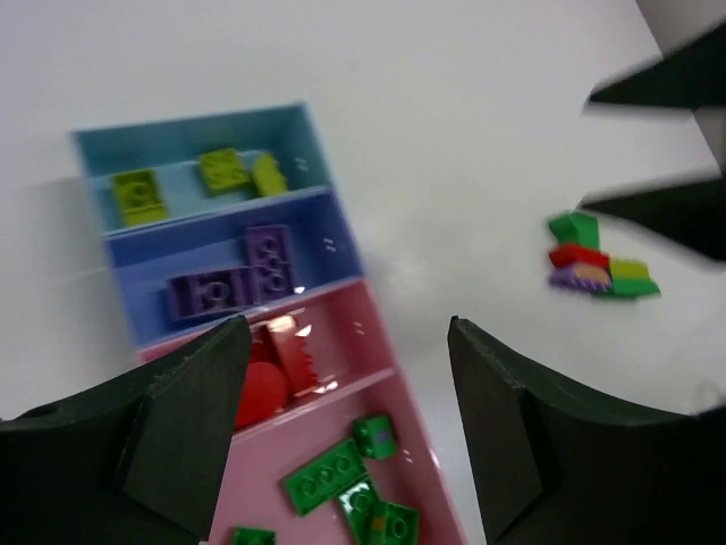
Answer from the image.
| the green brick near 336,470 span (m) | 0.063 |
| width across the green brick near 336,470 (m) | 0.033 |
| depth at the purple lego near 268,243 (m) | 0.371 |
